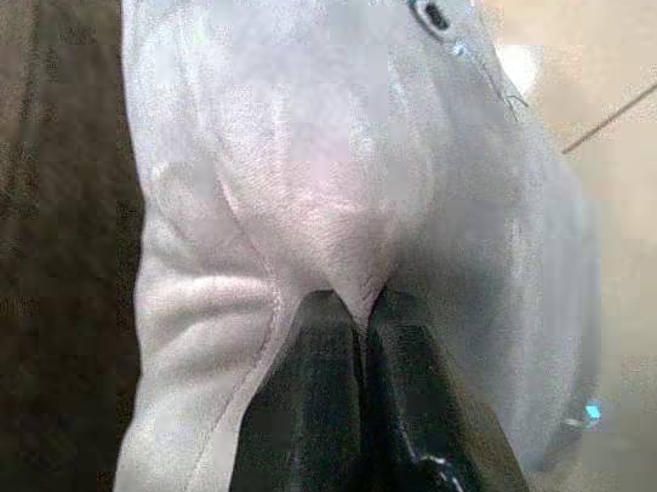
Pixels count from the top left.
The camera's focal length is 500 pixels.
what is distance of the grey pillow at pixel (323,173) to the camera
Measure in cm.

approximately 9.2 cm

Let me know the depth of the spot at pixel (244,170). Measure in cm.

approximately 9.8 cm

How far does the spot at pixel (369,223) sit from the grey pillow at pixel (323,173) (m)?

approximately 0.013 m

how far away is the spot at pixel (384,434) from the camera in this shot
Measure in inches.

approximately 2.5 in

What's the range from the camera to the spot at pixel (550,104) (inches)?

approximately 16.8 in

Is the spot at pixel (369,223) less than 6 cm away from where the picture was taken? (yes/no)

no

